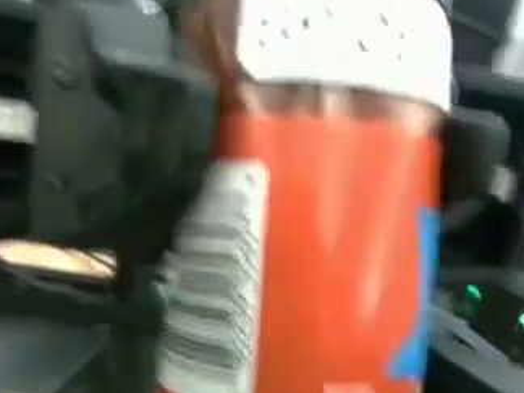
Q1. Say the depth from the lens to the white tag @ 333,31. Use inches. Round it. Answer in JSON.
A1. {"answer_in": 3}

